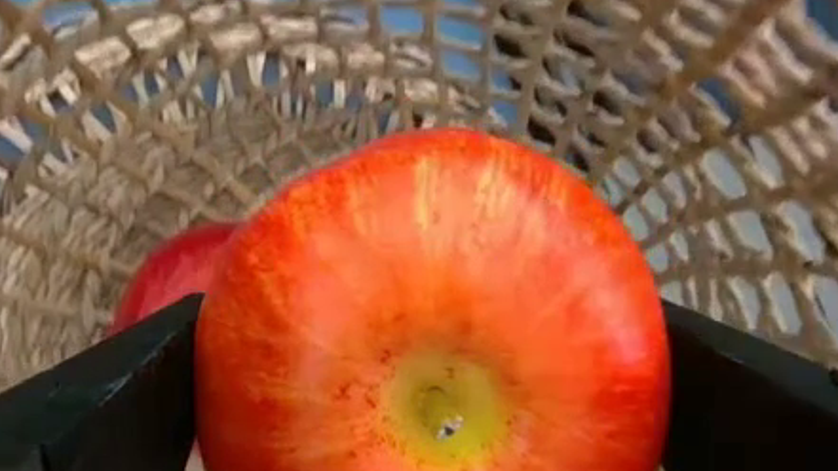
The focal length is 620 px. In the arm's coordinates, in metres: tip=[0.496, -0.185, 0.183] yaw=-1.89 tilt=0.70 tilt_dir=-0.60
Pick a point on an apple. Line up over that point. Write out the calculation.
Apple: at (434, 348)
Where the gripper would land: (411, 314)
Offset right in the image ≈ -0.007 m, ignoring height (the point only appears right of the landing spot because of the viewpoint)
Offset up in the image ≈ -0.008 m
Image right, in the arm's axes = (cos(yaw), sin(yaw)) = (cos(-1.89), sin(-1.89)) = (-0.314, -0.949)
Image up, in the arm's axes = (-sin(yaw), cos(yaw)) = (0.949, -0.314)
Move = offset right × image right + offset up × image up = -0.007 × (-0.314, -0.949) + (-0.008) × (0.949, -0.314) = (-0.005, 0.009) m
Goal = tip + move = (0.496, -0.185) + (-0.005, 0.009) = (0.491, -0.176) m
Length of the move = √((-0.005)² + 0.009²) = 0.010 m
Lined up before moving (within 0.02 m)? 0.010 < 0.02, so yes
